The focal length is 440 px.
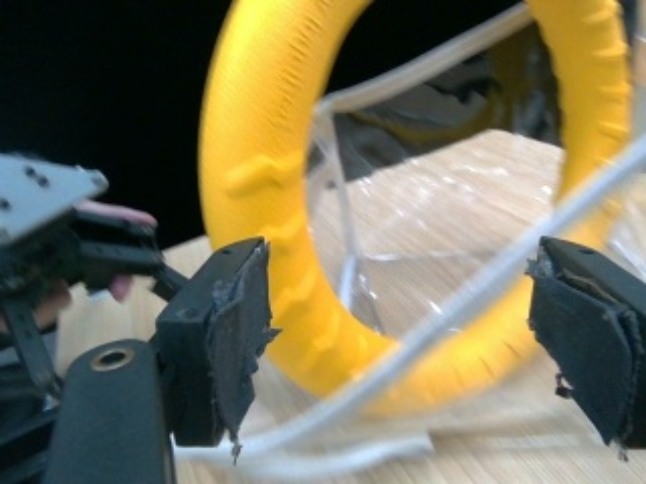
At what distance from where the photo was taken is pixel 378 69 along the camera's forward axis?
4.086 feet

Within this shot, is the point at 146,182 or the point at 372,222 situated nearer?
the point at 372,222

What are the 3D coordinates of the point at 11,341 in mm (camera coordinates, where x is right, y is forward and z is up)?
(-157, 236, -51)

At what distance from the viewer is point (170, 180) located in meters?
1.105

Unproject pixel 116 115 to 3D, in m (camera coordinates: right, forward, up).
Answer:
(-0.455, 1.012, 0.280)

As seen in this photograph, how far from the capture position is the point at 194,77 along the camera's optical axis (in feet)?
3.404

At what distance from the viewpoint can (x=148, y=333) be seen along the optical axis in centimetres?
39.5

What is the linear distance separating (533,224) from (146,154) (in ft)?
3.011

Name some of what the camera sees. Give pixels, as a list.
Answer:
- ring (259, 172)

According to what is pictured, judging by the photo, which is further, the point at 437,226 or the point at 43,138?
the point at 43,138

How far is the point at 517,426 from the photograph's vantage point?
24.9 cm

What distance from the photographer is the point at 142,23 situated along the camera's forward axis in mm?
955

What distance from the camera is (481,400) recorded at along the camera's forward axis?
26.9 centimetres

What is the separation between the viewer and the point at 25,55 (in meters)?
0.907

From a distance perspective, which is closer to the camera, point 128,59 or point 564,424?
point 564,424

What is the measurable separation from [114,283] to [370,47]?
3.668 ft

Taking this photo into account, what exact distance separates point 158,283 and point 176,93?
2.829ft

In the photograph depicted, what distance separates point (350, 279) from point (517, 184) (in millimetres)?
236
